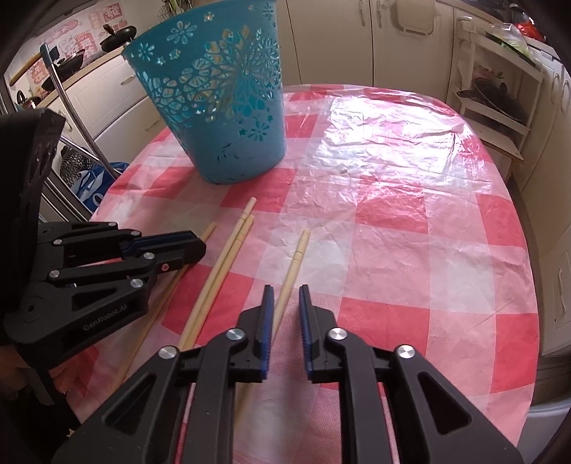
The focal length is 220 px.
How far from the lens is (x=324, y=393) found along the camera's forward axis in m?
0.095

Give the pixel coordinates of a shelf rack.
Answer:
(496, 104)

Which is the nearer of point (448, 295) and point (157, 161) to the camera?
point (448, 295)

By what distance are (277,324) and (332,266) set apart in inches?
1.99

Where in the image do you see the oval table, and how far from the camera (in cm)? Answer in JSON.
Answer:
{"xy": [446, 214], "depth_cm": 14.0}

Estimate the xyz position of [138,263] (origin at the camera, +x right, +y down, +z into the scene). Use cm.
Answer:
(-8.3, 1.4, 10.2)

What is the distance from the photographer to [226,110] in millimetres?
136

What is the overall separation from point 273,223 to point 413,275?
10.6cm

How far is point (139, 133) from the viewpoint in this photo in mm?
900

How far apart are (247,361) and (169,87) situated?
0.167 m

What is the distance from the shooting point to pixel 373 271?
130mm

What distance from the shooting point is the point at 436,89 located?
65.2cm

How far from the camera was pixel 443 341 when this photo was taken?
94 millimetres

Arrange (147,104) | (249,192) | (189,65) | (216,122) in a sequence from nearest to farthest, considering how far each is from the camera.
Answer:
(189,65) < (216,122) < (249,192) < (147,104)

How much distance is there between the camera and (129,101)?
766mm

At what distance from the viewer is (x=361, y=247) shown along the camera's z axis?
0.462ft

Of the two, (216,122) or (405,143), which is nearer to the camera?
(216,122)

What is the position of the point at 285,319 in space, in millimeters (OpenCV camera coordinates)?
(-1, 47, 123)

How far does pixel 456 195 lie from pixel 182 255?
8.79 inches

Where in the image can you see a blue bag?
(92,182)
